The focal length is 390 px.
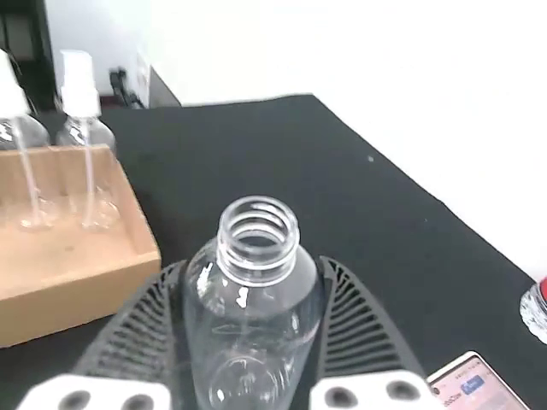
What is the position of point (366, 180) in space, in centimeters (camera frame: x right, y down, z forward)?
(11.6, -2.5, 46.1)

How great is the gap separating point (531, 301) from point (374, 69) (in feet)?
1.176

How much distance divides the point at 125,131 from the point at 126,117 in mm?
31

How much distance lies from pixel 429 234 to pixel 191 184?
257mm

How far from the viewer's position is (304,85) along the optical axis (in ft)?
2.286

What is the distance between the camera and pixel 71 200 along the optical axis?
1.170ft

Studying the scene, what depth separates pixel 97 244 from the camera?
331mm

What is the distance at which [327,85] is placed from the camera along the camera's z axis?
0.650 meters

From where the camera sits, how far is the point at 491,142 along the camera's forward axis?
0.457 m

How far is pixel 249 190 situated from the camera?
40.9 cm

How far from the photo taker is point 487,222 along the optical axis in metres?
0.482

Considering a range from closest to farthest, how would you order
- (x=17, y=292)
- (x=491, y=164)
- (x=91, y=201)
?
(x=17, y=292)
(x=91, y=201)
(x=491, y=164)

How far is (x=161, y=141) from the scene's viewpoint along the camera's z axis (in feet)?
1.463

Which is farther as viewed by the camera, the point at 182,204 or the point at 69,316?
the point at 182,204

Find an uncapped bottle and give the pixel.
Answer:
(255, 256)

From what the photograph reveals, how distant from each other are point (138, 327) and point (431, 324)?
29.7cm

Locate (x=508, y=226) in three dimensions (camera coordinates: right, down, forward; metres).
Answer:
(0.286, 0.030, 0.464)

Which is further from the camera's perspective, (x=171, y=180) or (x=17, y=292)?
(x=171, y=180)
